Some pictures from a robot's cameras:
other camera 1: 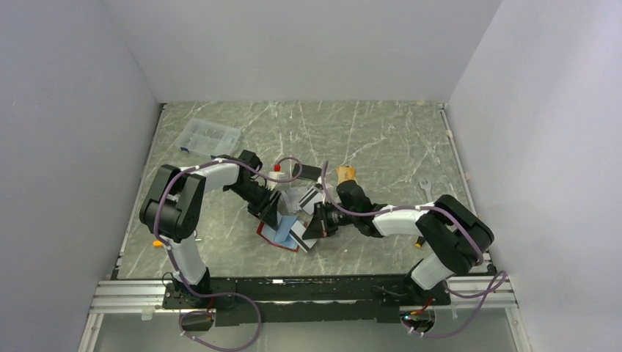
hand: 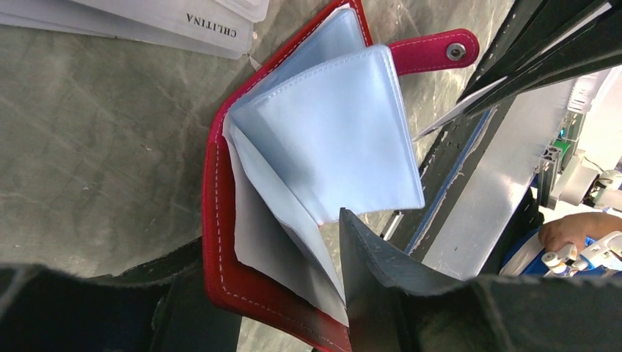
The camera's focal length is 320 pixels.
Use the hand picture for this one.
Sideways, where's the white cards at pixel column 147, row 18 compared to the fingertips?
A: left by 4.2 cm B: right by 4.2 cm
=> A
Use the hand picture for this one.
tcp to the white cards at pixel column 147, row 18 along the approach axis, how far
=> 1.3 cm
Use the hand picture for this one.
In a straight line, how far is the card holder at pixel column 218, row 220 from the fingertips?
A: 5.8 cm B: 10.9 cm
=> A
